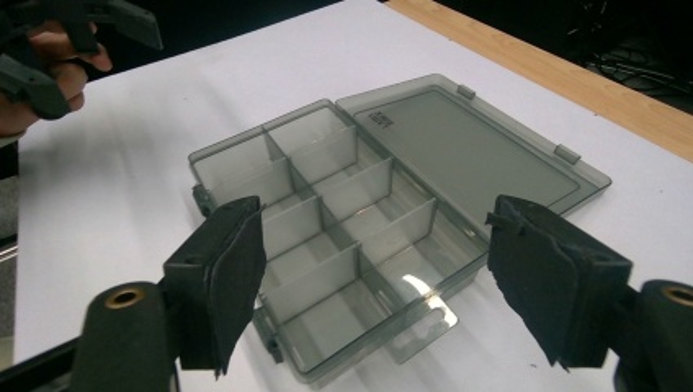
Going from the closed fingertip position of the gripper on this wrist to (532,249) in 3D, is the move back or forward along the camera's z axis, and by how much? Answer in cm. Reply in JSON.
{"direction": "back", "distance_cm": 3.3}

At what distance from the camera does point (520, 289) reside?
0.084 metres

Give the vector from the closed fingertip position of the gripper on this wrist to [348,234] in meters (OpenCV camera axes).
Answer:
(-0.007, 0.015, 0.111)

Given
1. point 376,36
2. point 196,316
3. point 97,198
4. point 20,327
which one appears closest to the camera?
point 196,316

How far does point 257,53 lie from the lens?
0.466m

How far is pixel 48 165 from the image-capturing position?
34.6 cm

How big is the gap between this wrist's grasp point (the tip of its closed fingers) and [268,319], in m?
0.108

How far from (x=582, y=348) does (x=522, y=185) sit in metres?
0.245

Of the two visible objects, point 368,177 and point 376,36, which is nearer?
point 368,177

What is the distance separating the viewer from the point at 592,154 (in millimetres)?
305

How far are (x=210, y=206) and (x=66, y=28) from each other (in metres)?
0.192

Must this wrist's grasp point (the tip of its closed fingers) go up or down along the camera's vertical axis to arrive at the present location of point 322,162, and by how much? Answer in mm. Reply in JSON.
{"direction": "up", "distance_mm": 37}

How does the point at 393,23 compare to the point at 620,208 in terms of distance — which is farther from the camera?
the point at 393,23

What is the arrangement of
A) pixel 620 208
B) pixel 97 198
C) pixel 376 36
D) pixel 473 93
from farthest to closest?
pixel 376 36 → pixel 473 93 → pixel 97 198 → pixel 620 208

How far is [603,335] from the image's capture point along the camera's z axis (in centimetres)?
6.7

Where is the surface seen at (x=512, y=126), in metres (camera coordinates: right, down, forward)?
(0.158, -0.067, 0.334)

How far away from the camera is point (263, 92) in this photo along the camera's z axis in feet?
1.326

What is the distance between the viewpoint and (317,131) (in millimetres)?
321

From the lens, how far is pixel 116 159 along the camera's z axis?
0.345 metres

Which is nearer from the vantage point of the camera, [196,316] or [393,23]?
[196,316]

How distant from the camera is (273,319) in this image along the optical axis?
0.188m

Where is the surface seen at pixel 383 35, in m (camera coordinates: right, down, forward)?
(0.051, -0.217, 0.474)

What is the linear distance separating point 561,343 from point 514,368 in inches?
6.25

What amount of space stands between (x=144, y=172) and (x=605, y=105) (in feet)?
1.557

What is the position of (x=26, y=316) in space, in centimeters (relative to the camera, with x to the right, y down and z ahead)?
(-22.0, 8.2, 24.4)

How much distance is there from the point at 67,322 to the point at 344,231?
0.198m

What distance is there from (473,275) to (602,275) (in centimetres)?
16.9
